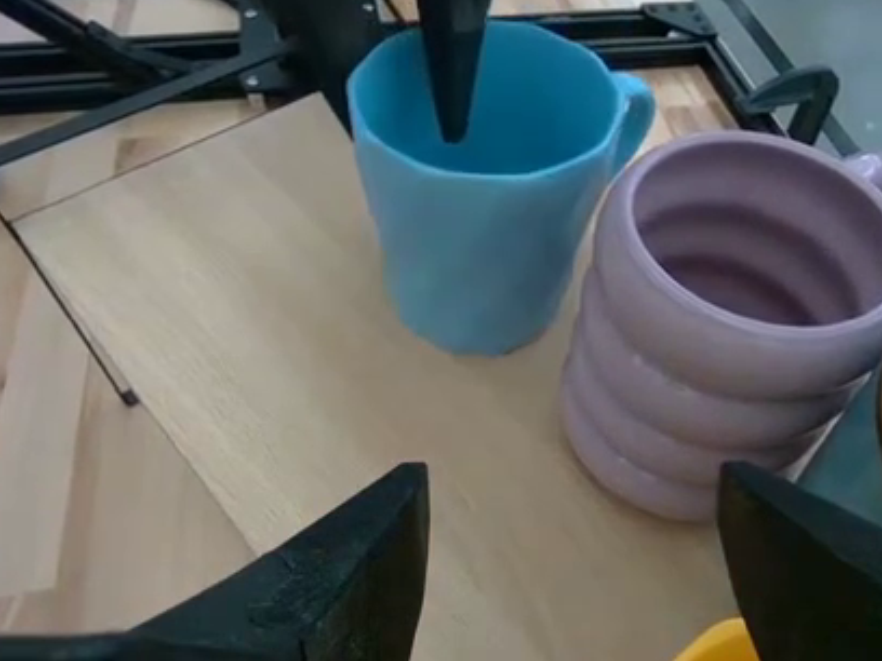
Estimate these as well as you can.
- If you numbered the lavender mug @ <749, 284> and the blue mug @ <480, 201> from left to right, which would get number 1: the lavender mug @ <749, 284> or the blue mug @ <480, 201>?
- The blue mug
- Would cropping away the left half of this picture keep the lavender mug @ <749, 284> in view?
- Yes
